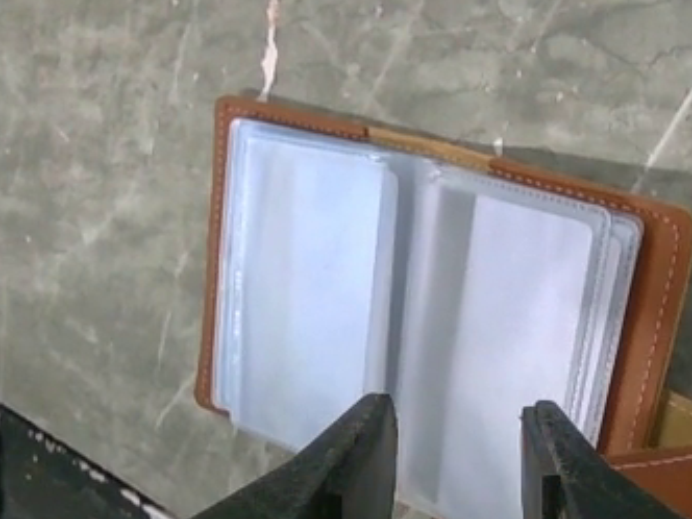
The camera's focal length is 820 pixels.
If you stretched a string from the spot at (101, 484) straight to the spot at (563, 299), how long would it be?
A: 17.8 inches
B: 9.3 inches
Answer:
B
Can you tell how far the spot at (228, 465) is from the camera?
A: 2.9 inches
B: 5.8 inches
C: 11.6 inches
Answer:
C
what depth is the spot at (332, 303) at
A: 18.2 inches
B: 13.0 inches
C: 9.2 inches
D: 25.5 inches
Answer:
C
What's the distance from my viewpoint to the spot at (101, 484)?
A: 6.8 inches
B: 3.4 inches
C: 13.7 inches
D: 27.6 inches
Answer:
C
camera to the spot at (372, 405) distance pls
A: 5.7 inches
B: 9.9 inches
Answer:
A
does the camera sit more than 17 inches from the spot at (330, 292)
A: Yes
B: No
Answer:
B
